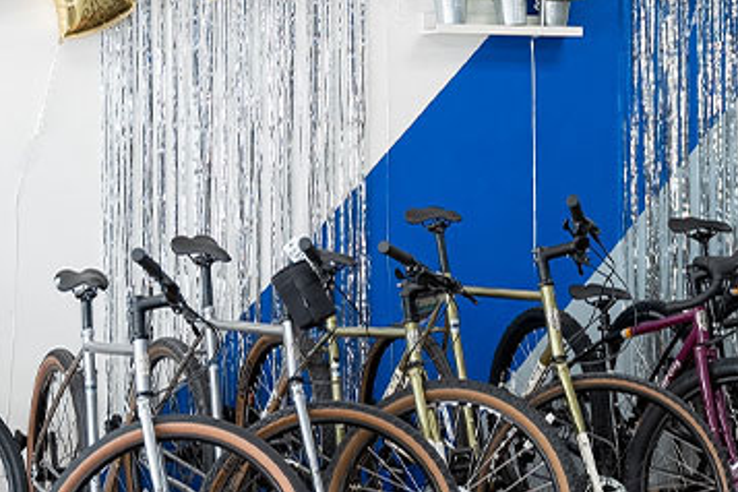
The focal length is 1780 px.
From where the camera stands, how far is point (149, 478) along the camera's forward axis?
161 inches

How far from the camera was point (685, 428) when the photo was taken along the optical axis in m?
4.15

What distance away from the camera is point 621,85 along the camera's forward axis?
5541 mm

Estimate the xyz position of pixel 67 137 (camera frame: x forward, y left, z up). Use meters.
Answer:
(4.90, 0.82, 0.30)

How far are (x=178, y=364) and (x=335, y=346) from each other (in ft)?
1.34

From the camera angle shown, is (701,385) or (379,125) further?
(379,125)

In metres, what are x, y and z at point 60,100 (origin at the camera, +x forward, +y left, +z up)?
(4.89, 0.83, 0.40)

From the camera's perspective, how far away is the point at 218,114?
16.6ft

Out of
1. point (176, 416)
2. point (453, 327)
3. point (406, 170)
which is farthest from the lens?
point (406, 170)

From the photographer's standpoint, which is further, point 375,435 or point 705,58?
point 705,58

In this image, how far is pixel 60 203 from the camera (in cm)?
490

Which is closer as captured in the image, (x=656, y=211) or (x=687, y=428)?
(x=687, y=428)

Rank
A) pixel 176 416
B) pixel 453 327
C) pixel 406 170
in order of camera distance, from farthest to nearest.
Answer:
pixel 406 170, pixel 453 327, pixel 176 416

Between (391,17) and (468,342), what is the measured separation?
3.28 feet

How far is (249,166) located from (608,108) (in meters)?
1.19

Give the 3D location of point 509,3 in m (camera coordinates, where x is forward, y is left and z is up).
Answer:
(5.24, -0.42, 0.72)

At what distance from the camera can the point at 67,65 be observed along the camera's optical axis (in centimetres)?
488

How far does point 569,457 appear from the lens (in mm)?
3886

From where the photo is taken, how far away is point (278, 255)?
5.13m

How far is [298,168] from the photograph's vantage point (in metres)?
5.16

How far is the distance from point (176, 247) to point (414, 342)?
625mm

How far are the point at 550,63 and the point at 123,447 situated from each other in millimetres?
2232

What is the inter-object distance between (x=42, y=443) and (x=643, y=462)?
5.22ft
